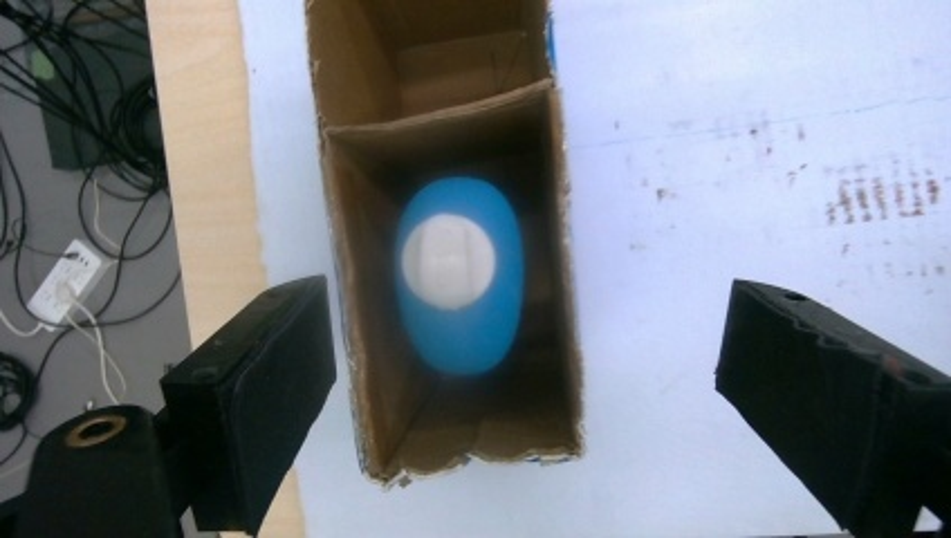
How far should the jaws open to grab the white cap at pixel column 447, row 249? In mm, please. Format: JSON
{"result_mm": 33}
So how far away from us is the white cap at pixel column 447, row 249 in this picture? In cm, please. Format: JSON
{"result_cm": 17}
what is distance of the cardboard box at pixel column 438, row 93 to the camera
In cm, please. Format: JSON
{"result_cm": 36}
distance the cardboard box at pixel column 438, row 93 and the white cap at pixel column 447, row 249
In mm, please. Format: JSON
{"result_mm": 228}
